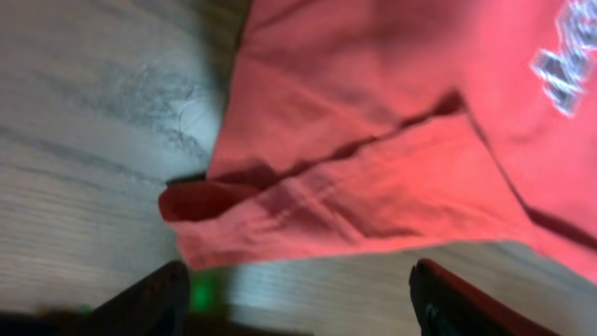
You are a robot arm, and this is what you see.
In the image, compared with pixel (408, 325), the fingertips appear higher.
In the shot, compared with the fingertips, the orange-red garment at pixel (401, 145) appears higher.
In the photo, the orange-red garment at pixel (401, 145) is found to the right of the gripper.
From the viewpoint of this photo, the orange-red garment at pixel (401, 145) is 6.6 inches away.
